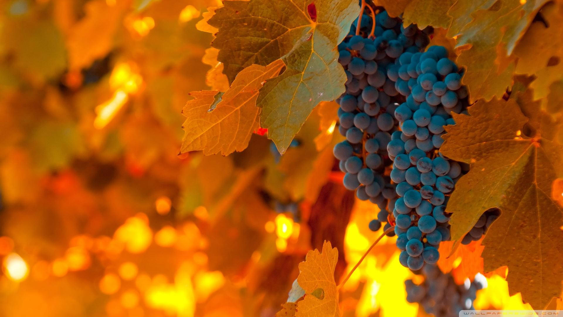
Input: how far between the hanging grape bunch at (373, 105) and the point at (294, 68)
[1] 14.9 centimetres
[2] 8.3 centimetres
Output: 2
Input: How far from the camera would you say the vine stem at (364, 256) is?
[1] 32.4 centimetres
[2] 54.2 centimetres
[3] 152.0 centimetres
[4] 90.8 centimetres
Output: 2
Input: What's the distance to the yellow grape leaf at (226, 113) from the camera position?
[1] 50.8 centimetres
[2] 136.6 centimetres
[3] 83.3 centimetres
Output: 1
